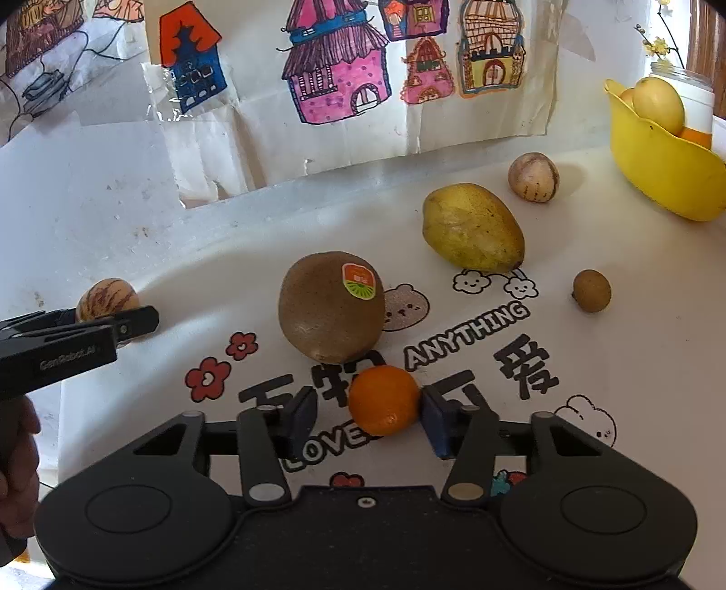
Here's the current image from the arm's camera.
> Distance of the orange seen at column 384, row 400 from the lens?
146 mm
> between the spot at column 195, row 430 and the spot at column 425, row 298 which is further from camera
the spot at column 425, row 298
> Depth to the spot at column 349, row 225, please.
263 mm
